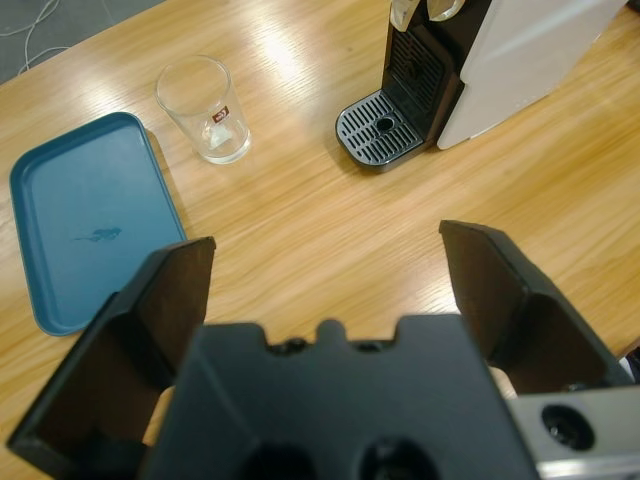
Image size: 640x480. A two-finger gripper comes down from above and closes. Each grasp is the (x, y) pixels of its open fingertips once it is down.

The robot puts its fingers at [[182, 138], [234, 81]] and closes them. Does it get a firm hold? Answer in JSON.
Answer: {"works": true}

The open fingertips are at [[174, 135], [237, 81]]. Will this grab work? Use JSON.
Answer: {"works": true}

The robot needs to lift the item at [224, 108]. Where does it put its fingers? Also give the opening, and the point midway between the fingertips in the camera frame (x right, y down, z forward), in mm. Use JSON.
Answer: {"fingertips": [[163, 123], [242, 84]], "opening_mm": 90, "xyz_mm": [-127, -160, 305]}

